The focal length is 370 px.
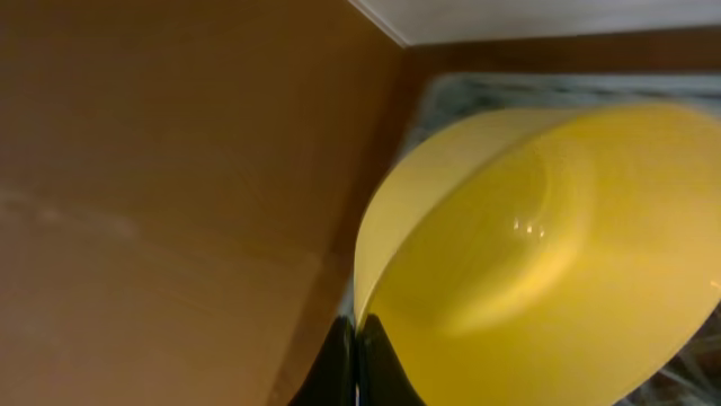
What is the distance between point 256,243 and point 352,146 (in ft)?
0.743

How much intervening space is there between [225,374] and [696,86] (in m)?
0.679

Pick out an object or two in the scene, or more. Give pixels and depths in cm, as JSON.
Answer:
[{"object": "small yellow bowl", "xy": [530, 259], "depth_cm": 15.6}]

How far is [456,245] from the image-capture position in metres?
0.147

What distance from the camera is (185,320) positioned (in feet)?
1.744

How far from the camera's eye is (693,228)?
0.413 ft

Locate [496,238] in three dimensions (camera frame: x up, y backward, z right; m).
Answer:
(-0.014, -0.151, 0.056)

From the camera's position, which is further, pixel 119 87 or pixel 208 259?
pixel 208 259

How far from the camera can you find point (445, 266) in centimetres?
14.9

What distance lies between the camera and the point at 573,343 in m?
0.149

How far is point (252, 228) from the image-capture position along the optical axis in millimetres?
559

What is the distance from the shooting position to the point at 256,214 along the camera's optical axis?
55.7 cm

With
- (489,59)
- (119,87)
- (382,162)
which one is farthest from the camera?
(382,162)

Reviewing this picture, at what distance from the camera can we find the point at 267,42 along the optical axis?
0.502m

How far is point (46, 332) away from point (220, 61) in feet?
1.284

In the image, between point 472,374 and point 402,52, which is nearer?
point 472,374

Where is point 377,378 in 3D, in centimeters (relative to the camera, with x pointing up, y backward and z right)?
(-3.0, -6.2, 0.3)

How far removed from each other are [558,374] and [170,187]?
0.473m
